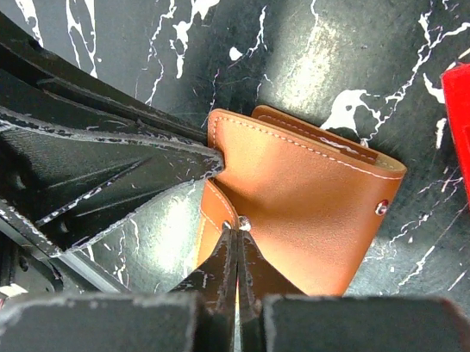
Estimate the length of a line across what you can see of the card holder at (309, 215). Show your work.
True size ≈ 7.0 cm
Edge pixels: (222, 171), (374, 236)
Size in the image = sqrt((374 - 222)^2 + (236 - 171)^2) = 165 px
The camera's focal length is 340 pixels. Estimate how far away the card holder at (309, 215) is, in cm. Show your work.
Depth = focal length * true size / size in the image = 340 * 7.0 / 165 = 14.4 cm
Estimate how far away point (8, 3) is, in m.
0.218
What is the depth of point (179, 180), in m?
0.148
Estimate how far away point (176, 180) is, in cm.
14.7
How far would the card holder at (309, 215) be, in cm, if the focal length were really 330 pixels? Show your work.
Depth = focal length * true size / size in the image = 330 * 7.0 / 165 = 14.0 cm
